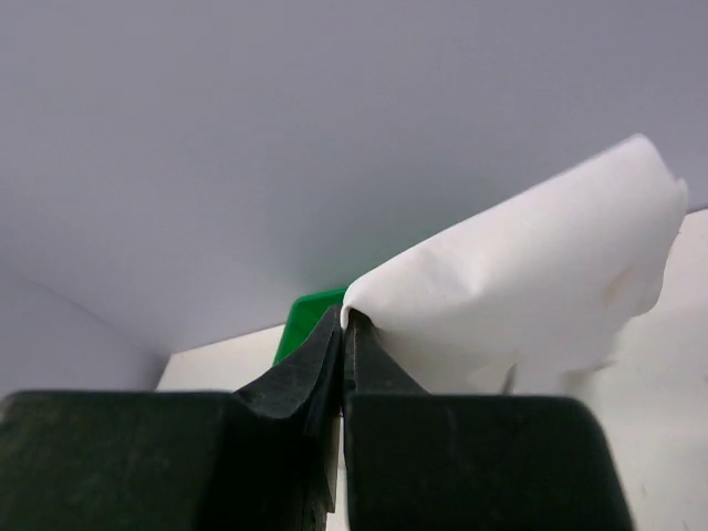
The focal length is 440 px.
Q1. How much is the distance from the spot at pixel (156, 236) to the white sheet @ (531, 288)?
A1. 24.1 inches

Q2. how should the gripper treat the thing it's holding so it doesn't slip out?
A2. keep the jaws closed

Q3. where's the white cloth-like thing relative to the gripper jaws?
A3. pinched between the jaw tips

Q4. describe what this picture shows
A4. A dark two-jaw gripper is holding up a soft white cloth-like item over a pale surface, with part of a green object behind it and a plain greyish wall in the background.

